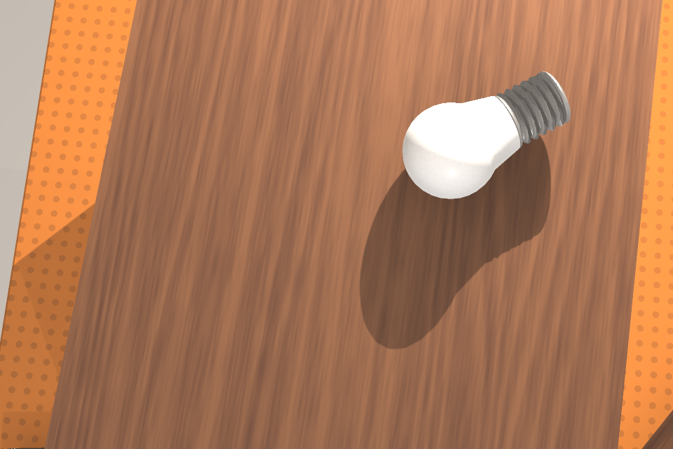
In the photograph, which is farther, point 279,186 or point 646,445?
point 646,445

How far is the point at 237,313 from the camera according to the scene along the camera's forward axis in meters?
0.46

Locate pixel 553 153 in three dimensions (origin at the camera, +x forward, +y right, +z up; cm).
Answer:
(47.6, 9.9, 3.2)

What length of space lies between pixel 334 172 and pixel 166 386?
0.12m

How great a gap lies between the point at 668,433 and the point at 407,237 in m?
0.35

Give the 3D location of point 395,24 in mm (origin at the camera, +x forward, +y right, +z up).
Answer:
(488, 28, 93)

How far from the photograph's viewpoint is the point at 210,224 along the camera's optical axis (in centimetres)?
47.0

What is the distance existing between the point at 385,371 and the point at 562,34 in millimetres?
177

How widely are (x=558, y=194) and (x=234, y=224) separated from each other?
0.482 feet

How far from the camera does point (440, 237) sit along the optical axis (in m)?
0.47

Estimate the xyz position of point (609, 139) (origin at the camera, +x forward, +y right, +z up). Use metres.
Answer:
(0.477, 0.125, 0.039)

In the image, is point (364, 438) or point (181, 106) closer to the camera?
point (364, 438)

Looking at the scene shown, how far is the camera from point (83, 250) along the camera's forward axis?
0.78 metres

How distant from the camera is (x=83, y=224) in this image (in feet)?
2.58

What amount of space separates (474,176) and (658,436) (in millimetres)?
381

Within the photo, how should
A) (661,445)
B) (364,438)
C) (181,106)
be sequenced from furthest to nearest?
(661,445)
(181,106)
(364,438)

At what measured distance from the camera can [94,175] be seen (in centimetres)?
79.5

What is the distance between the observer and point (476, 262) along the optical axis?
1.529 ft

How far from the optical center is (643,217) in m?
0.79

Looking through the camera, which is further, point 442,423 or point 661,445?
point 661,445

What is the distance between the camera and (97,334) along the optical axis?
0.46 m

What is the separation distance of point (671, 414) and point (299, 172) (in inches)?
16.10

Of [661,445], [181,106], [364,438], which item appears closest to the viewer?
[364,438]
